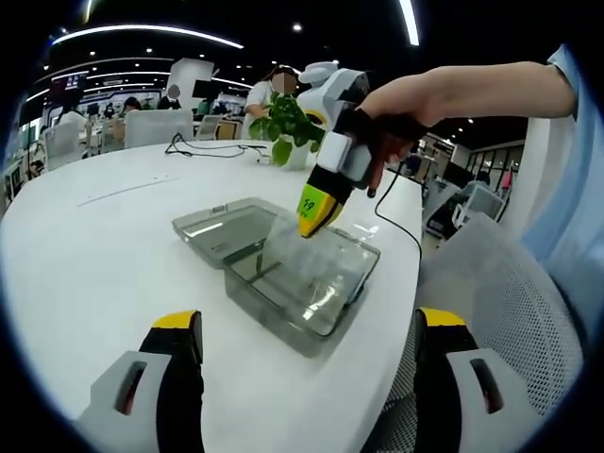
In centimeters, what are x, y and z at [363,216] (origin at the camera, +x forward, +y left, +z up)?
(47.8, -14.0, 2.1)

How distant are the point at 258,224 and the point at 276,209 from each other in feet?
0.171

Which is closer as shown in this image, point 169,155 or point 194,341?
point 194,341

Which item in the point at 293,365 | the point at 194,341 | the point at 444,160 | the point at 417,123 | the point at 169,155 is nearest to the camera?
the point at 194,341

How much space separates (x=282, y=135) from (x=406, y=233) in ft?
1.623

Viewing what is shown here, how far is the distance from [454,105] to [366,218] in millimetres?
361

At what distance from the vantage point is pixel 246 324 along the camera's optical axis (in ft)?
0.536

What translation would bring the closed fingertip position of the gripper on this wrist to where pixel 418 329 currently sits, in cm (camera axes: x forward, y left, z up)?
(-3.3, -5.5, 0.3)

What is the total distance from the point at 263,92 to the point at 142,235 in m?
1.530

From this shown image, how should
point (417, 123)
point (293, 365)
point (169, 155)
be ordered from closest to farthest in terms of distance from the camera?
point (293, 365) → point (417, 123) → point (169, 155)

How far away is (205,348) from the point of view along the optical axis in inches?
5.02

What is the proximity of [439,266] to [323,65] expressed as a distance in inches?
13.66

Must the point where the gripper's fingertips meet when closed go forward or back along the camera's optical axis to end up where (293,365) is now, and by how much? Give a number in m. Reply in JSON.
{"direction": "forward", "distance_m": 0.022}

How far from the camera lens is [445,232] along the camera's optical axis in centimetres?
244.2

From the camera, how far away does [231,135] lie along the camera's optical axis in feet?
12.683

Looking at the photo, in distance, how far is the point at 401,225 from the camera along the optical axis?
19.51 inches

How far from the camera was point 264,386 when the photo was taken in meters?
0.114

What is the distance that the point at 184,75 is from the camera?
3.309m

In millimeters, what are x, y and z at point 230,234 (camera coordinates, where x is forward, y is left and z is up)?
(239, 96, -12)

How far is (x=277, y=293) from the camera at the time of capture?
0.207 m

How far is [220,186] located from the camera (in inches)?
17.05

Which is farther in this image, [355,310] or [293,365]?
[355,310]

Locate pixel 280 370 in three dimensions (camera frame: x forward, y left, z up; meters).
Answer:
(0.131, 0.022, -0.120)

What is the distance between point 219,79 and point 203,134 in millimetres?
3329

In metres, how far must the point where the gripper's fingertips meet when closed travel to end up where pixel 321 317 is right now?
0.085

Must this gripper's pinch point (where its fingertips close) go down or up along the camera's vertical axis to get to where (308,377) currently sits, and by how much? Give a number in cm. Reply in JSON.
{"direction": "down", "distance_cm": 6.8}

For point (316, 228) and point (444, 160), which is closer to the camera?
point (316, 228)
